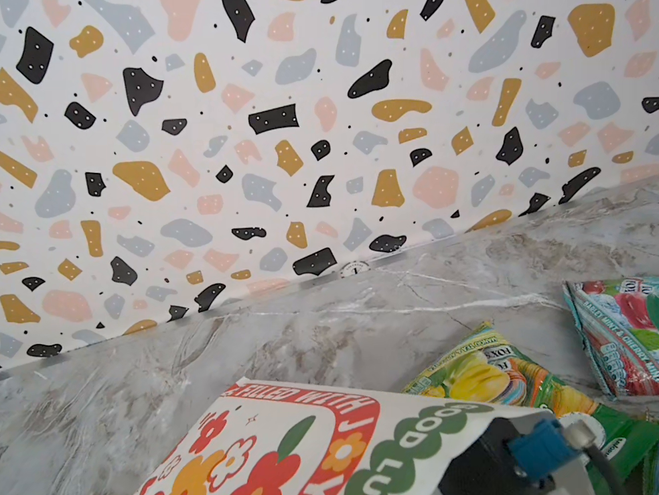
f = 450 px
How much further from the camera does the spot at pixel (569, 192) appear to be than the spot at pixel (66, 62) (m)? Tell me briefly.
Just about 0.231 m.
